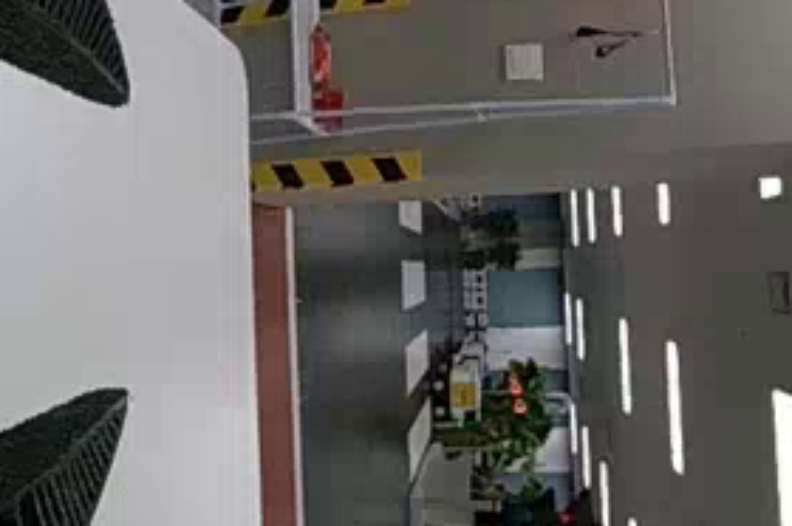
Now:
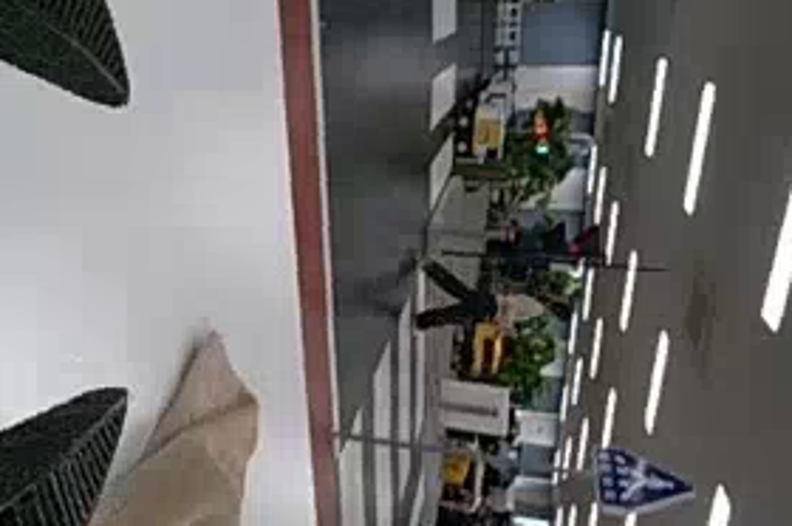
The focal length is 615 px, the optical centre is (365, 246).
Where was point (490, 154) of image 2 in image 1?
[469, 416]
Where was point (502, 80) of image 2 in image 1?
[473, 342]
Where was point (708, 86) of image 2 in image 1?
[670, 344]
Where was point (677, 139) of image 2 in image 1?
[651, 396]
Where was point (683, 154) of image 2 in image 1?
[660, 410]
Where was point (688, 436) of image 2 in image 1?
out of view
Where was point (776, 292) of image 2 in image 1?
out of view
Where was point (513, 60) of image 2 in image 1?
[482, 323]
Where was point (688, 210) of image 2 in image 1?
[678, 470]
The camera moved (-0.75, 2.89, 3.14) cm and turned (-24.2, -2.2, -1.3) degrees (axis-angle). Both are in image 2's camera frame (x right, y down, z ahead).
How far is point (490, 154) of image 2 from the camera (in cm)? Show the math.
Match in image 1: (469, 416)
Lens distortion: small
With the camera's turn undone = (469, 416) rotated by (24.2, 2.2, 1.3) degrees = (490, 154)
Shift in x = 490 - 490 = 0 px, too small to triangulate
Depth ≈ 904.0 cm
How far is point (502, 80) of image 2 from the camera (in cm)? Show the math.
Match in image 1: (473, 342)
Lens distortion: small
With the camera's turn undone = (473, 342) rotated by (24.2, 2.2, 1.3) degrees = (501, 80)
Shift in x = 501 - 502 = -1 px, too small to triangulate
Depth ≈ 1425.6 cm
